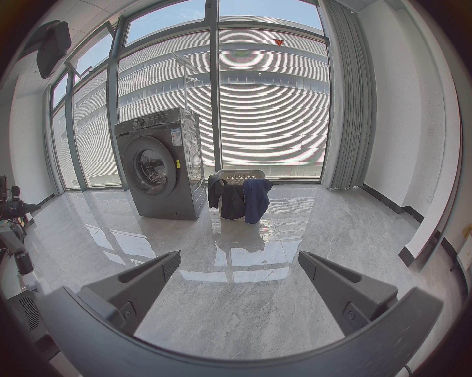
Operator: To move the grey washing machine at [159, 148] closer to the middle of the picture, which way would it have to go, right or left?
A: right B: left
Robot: A
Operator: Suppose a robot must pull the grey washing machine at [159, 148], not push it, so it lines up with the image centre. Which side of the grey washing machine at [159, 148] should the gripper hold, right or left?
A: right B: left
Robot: A
